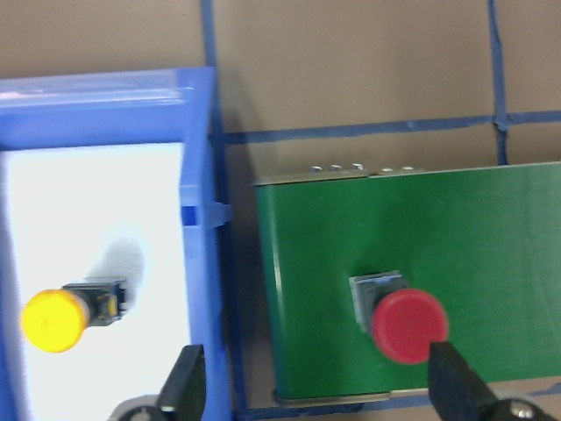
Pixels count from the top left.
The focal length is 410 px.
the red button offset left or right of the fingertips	Right 2.3 in.
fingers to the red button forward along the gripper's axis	2.6 in.
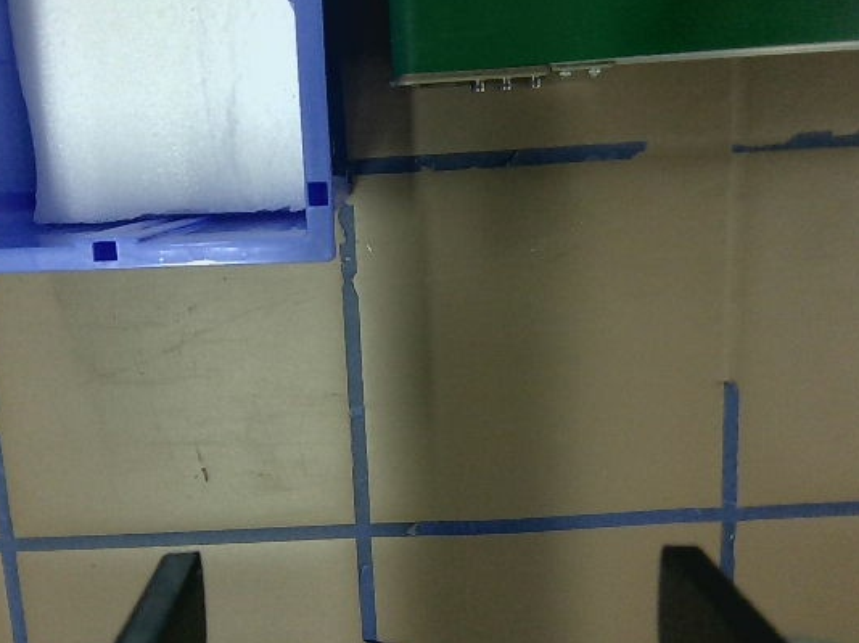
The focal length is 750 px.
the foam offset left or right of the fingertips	Left 5.2 in.
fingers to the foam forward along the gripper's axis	10.9 in.
